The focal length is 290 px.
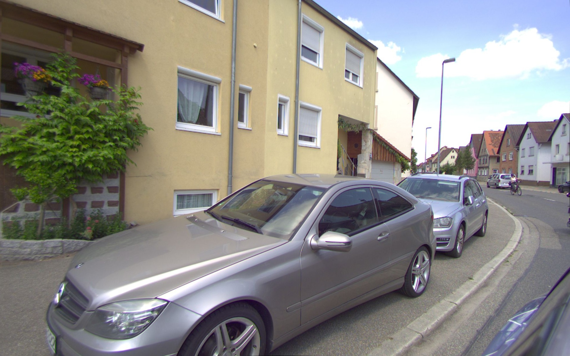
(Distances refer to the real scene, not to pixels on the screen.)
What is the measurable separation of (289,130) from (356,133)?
19.8 ft

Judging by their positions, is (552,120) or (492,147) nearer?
(552,120)

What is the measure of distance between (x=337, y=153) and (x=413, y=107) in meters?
16.9

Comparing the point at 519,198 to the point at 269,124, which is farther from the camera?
the point at 519,198

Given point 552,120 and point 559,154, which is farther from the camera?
point 552,120

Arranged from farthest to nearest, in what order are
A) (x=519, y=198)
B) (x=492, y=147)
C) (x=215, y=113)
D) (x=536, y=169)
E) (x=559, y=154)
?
1. (x=492, y=147)
2. (x=536, y=169)
3. (x=559, y=154)
4. (x=519, y=198)
5. (x=215, y=113)

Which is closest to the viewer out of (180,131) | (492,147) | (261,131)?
(180,131)

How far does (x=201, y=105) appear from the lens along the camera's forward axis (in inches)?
343

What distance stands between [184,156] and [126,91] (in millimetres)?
1864

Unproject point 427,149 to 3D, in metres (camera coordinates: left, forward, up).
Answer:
(-21.86, 43.99, 3.54)

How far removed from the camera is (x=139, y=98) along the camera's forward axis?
5.95 meters

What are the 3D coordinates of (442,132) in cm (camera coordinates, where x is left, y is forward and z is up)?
(-989, 1810, 251)

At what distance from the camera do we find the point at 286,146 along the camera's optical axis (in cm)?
924

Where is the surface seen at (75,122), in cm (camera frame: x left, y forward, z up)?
(340, 487, 82)

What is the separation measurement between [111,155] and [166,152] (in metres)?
1.34

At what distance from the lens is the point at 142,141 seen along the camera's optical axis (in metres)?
6.06

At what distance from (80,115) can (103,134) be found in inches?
18.1

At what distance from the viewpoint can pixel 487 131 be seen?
226 feet

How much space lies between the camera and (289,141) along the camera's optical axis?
9335mm

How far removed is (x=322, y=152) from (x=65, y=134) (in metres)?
7.75

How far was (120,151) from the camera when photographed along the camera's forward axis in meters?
5.07

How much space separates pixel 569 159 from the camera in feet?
109

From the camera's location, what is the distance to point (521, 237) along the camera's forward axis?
7.27 m
